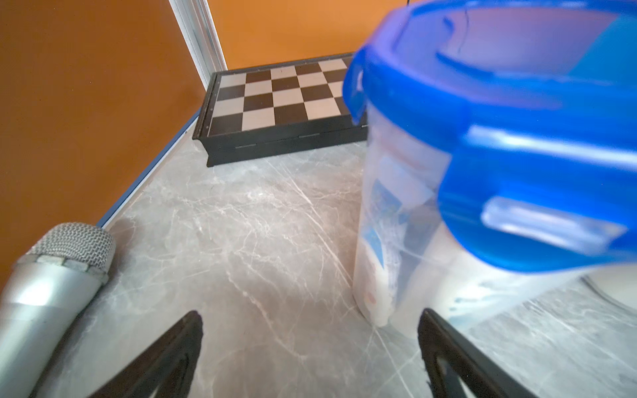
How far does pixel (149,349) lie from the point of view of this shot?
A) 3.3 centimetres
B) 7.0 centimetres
B
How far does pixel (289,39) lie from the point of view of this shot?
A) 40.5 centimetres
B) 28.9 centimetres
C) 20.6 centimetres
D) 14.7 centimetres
A
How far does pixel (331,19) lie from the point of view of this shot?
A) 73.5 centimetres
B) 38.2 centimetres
B
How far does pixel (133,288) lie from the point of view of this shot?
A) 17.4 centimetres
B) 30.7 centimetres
A
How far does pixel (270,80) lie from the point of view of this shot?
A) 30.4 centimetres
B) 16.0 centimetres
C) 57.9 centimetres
A
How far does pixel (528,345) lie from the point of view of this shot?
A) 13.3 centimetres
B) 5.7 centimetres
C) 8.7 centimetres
A
